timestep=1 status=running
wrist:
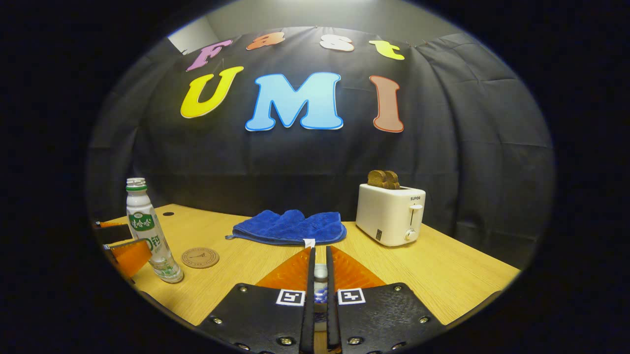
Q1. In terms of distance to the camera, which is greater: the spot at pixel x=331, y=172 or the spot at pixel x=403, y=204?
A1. the spot at pixel x=331, y=172

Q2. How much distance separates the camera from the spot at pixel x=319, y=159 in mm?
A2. 591 mm

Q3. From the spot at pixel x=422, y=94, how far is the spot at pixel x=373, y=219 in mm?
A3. 816 mm

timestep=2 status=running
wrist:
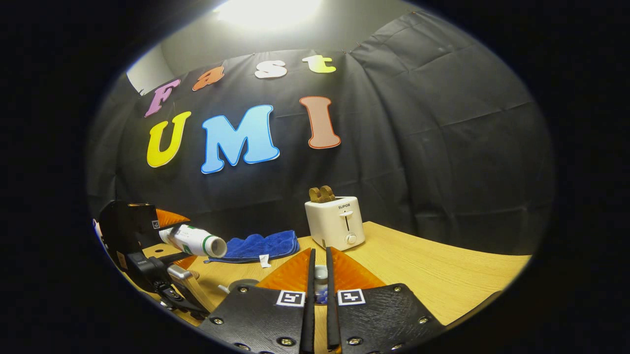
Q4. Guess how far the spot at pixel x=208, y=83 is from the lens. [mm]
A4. 652 mm

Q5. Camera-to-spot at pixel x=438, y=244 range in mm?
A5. 270 mm

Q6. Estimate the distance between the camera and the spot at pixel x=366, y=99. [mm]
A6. 768 mm

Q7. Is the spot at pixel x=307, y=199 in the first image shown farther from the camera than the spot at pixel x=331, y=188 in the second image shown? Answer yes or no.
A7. no

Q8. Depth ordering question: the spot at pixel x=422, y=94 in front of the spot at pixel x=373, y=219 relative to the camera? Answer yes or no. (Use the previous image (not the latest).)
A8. no

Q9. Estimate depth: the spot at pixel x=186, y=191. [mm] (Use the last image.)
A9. 551 mm

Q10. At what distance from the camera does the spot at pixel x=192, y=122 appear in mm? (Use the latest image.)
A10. 593 mm

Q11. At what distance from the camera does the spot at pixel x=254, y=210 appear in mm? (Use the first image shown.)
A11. 587 mm

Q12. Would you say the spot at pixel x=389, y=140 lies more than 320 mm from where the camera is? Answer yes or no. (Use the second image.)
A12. yes

